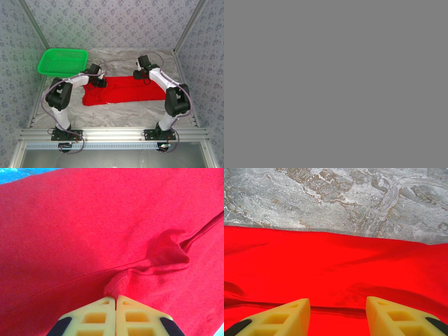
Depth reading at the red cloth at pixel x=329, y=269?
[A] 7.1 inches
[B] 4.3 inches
[A] 7.1 inches
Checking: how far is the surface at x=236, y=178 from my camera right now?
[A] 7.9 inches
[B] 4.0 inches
[A] 7.9 inches
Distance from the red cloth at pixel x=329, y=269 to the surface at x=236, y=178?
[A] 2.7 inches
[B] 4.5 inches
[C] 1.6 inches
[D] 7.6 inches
[D] 7.6 inches
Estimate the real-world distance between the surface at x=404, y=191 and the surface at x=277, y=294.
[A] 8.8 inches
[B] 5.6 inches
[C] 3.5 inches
[A] 8.8 inches
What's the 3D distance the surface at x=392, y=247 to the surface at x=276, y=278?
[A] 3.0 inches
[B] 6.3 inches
[B] 6.3 inches
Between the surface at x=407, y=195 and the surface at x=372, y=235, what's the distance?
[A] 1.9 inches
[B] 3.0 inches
[B] 3.0 inches
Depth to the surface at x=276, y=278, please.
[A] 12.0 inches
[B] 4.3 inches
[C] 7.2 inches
[C] 7.2 inches
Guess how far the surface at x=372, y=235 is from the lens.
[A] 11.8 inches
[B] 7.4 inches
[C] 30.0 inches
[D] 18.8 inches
[B] 7.4 inches
